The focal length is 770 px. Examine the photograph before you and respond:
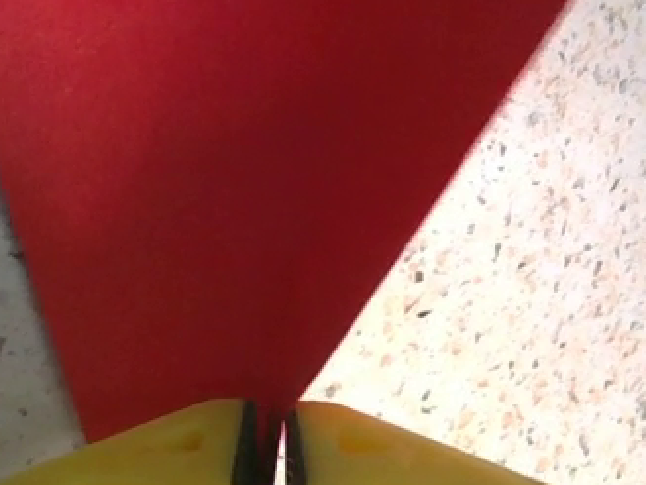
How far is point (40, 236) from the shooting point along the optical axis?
0.293 feet

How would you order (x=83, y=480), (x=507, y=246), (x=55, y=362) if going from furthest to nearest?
(x=507, y=246), (x=55, y=362), (x=83, y=480)

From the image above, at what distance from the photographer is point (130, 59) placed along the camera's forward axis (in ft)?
0.307

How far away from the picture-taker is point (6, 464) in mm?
92

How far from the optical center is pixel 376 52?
0.102 metres

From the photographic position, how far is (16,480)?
71 mm

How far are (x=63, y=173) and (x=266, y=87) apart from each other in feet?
0.096

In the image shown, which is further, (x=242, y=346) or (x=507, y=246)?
(x=507, y=246)

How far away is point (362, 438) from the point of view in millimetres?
82

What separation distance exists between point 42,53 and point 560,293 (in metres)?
0.120

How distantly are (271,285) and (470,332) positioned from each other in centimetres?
5.6

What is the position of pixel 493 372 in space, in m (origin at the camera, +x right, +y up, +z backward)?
(0.033, -0.025, -0.155)

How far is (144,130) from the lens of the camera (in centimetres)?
9.6

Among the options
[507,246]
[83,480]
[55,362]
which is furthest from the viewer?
[507,246]

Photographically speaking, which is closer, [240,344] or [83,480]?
[83,480]

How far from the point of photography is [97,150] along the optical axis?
0.093m

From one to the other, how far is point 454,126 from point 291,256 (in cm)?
2.8

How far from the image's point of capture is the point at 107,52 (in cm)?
9.2

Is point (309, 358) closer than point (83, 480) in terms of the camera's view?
No

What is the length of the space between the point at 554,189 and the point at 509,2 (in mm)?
69

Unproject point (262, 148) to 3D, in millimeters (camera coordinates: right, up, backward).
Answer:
(-8, 13, -103)

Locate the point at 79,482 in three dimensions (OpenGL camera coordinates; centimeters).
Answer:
(-2.3, -2.2, -7.2)

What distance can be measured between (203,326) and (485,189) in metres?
0.066
